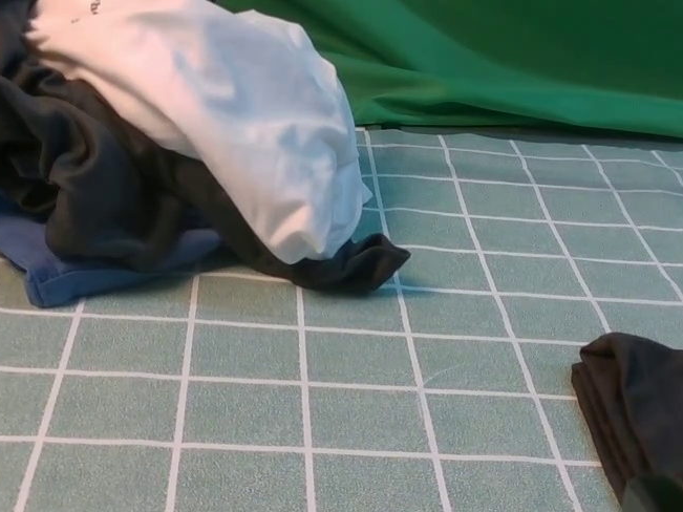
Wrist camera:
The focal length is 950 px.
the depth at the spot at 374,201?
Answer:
around 51.9 centimeters
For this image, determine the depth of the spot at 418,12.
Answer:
around 63.3 centimeters
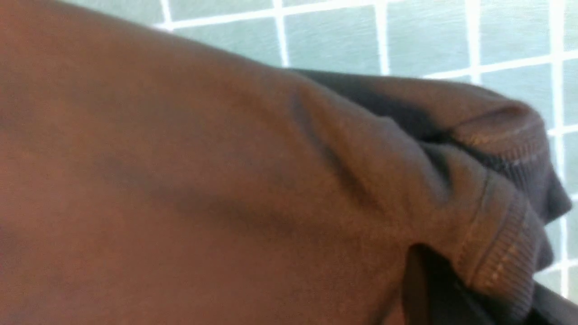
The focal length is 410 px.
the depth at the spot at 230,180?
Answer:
around 15.2 centimeters
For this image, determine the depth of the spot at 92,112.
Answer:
around 16.0 centimeters
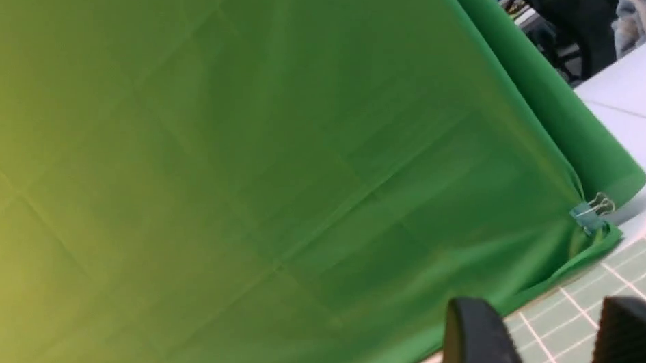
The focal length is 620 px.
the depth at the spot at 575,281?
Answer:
around 67.3 centimeters
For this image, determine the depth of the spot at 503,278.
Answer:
around 70.5 centimeters
